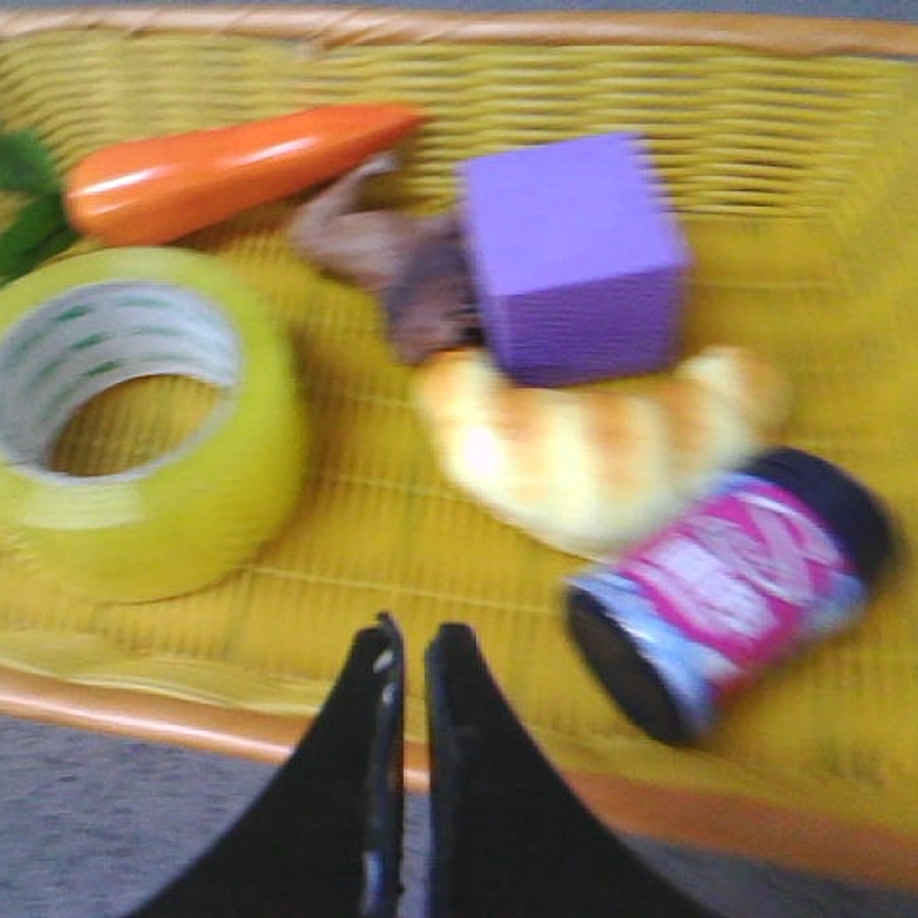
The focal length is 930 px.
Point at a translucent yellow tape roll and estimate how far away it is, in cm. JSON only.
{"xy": [98, 320], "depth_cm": 32.7}
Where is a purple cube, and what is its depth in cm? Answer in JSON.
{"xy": [578, 249], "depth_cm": 29.6}
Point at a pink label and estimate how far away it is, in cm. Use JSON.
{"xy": [744, 574], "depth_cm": 24.1}
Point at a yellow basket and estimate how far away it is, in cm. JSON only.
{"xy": [829, 157], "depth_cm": 35.6}
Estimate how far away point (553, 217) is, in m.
0.30
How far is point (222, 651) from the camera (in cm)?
29.1
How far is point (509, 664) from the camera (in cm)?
28.1
